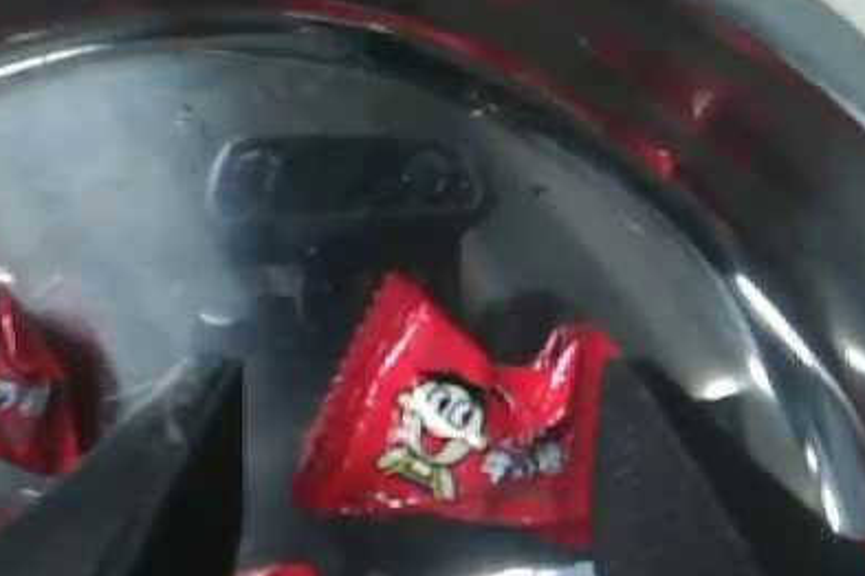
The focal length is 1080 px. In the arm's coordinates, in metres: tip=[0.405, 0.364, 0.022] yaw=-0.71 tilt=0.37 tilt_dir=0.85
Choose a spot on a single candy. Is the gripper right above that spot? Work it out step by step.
Single candy: pixel (443, 423)
Going straight down, the gripper lands at: (422, 390)
Error right in the picture ≈ 0.003 m
Error up in the picture ≈ -0.004 m
Picture right, in the arm's axes = (cos(yaw), sin(yaw)) = (cos(-0.71), sin(-0.71)) = (0.758, -0.652)
Picture up, in the arm's axes = (-sin(yaw), cos(yaw)) = (0.652, 0.758)
Move = error right · picture right + error up · picture up = 0.003 · (0.758, -0.652) + (-0.004) · (0.652, 0.758) = (0.000, -0.005) m
Goal = tip + move = (0.405, 0.364) + (0.000, -0.005) = (0.405, 0.359) m
Distance to move = √(0.000² + (-0.005)²) = 0.005 m
Lined up (within 0.02 m)? 0.005 < 0.02, so yes
